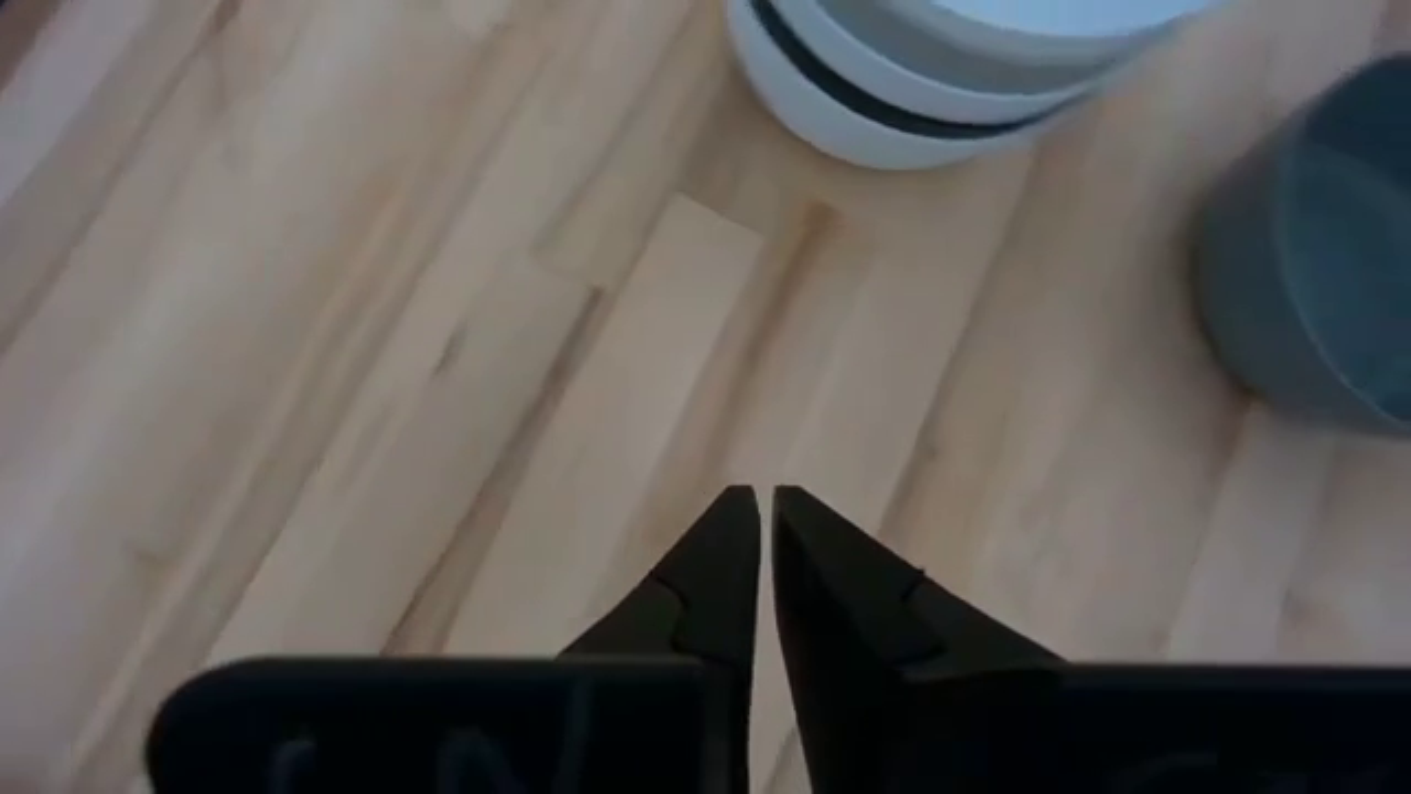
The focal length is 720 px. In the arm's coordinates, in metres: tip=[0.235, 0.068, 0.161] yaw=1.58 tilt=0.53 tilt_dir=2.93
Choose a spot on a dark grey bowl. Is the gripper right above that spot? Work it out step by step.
Dark grey bowl: at (1306, 217)
Spot straight below the gripper: (684, 527)
Gap right in the picture ~ 0.294 m
Gap up in the picture ~ 0.141 m
Picture right, in the arm's axes = (cos(yaw), sin(yaw)) = (cos(1.58), sin(1.58)) = (-0.009, 1.000)
Picture up, in the arm's axes = (-sin(yaw), cos(yaw)) = (-1.000, -0.009)
Move = gap right * picture right + gap up * picture up = 0.294 * (-0.009, 1.000) + 0.141 * (-1.000, -0.009) = (-0.144, 0.293) m
Goal = tip + move = (0.235, 0.068) + (-0.144, 0.293) = (0.091, 0.361) m
Length of the move = sqrt((-0.144)**2 + 0.293**2) = 0.326 m
Lined up (within 0.02 m)? 0.326 >= 0.02, so no
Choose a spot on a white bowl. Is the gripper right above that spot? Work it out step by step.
White bowl: at (949, 84)
Spot straight below the gripper: (684, 527)
Gap right in the picture ~ 0.073 m
Gap up in the picture ~ 0.131 m
Picture right, in the arm's axes = (cos(yaw), sin(yaw)) = (cos(1.58), sin(1.58)) = (-0.009, 1.000)
Picture up, in the arm's axes = (-sin(yaw), cos(yaw)) = (-1.000, -0.009)
Move = gap right * picture right + gap up * picture up = 0.073 * (-0.009, 1.000) + 0.131 * (-1.000, -0.009) = (-0.132, 0.072) m
Goal = tip + move = (0.235, 0.068) + (-0.132, 0.072) = (0.103, 0.140) m
Length of the move = sqrt((-0.132)**2 + 0.072**2) = 0.150 m
Lined up (within 0.02 m)? 0.150 >= 0.02, so no
